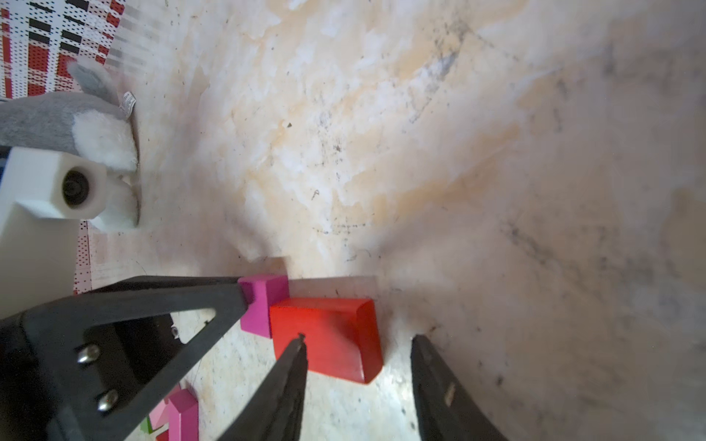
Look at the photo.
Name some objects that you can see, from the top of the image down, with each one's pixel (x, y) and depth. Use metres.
- red block: [342, 339], 0.107 m
- pink block: [183, 408], 0.224 m

